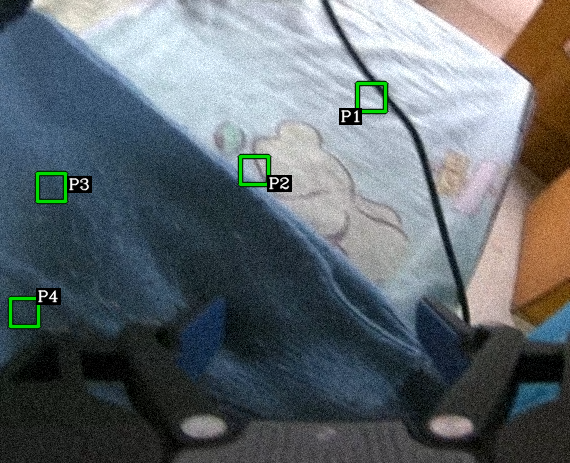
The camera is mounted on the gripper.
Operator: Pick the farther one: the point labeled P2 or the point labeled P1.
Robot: It would be the point labeled P1.
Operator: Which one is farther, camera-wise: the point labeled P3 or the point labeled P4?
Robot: The point labeled P3 lies farther out.
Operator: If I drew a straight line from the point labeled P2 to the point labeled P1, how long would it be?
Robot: Roughly 10.2 cm in a straight line.
